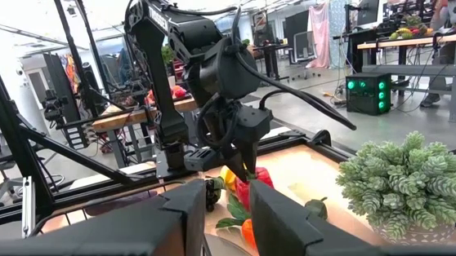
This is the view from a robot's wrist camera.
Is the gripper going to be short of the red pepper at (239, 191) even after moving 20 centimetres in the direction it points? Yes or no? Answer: yes
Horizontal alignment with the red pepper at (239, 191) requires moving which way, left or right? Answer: right
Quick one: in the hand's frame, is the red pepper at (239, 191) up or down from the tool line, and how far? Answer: 19.3 centimetres down
